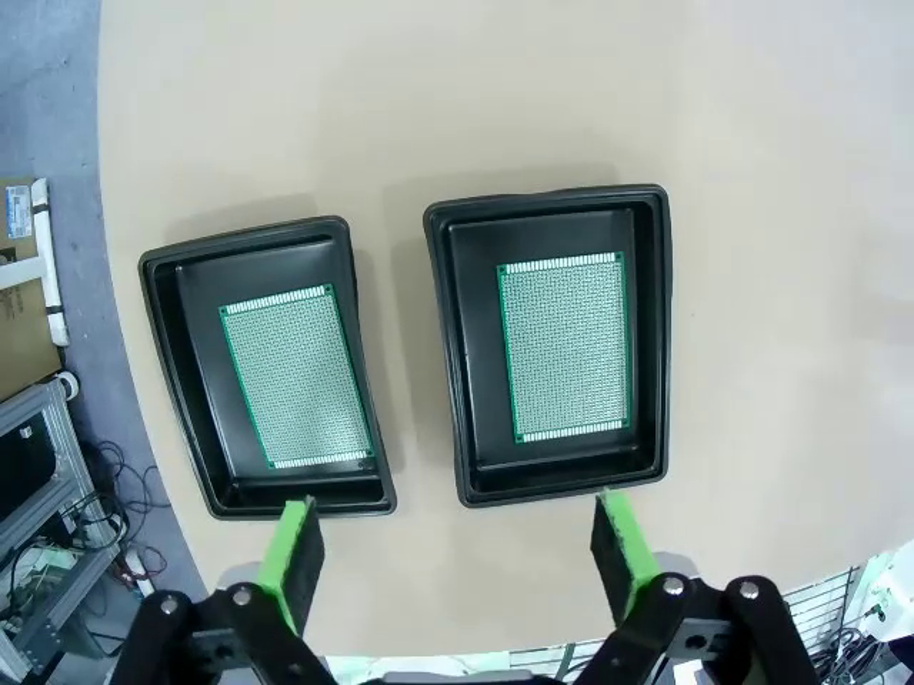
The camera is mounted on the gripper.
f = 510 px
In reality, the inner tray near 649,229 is 13.5 cm wide.
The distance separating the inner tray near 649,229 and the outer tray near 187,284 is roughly 28.9 cm.
